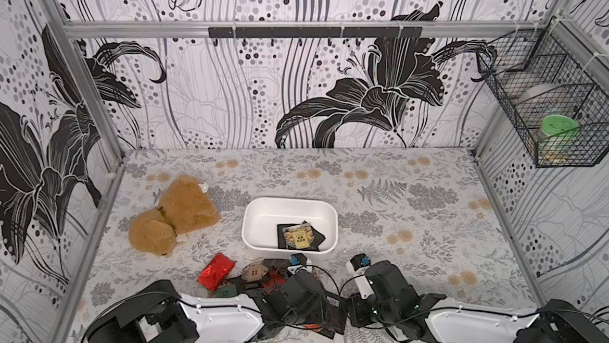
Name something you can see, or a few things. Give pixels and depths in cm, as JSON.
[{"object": "brown teddy bear", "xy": [187, 206], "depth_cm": 97.1}]
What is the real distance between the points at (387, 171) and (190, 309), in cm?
84.2
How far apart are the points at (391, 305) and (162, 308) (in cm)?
41.3
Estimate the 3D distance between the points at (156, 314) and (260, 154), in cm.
78.5
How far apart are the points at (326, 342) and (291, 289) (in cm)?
24.9
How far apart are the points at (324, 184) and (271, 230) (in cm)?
23.5
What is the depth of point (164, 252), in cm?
98.1
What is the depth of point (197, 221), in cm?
100.9
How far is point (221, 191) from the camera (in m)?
1.141
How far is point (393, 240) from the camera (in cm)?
102.6
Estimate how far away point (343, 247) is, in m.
1.011
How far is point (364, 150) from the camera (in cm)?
125.0
